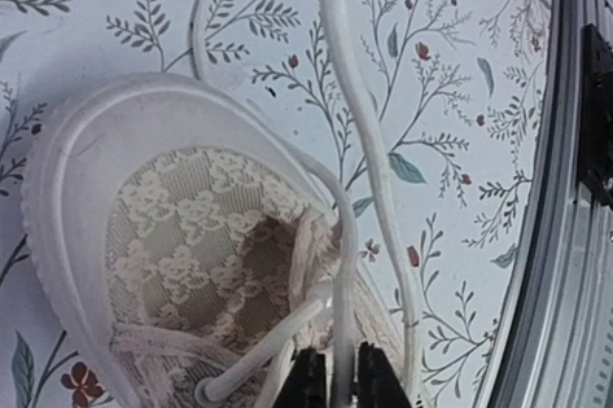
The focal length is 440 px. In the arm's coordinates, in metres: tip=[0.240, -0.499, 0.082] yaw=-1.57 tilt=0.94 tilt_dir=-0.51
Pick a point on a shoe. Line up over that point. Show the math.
Shoe: pixel (163, 226)
Going straight down, the gripper lands at: (269, 345)
Error right in the picture ≈ -0.036 m
Error up in the picture ≈ 0.034 m
Picture right, in the arm's axes = (cos(yaw), sin(yaw)) = (cos(-1.57), sin(-1.57)) = (0.001, -1.000)
Picture up, in the arm's axes = (-sin(yaw), cos(yaw)) = (1.000, 0.001)
Move = error right × picture right + error up × picture up = -0.036 × (0.001, -1.000) + 0.034 × (1.000, 0.001) = (0.034, 0.036) m
Target = tip + move = (0.240, -0.499) + (0.034, 0.036) = (0.274, -0.463) m
Distance to move = √(0.034² + 0.036²) = 0.050 m
Already lined up (within 0.02 m)? 0.050 ≥ 0.02, so no
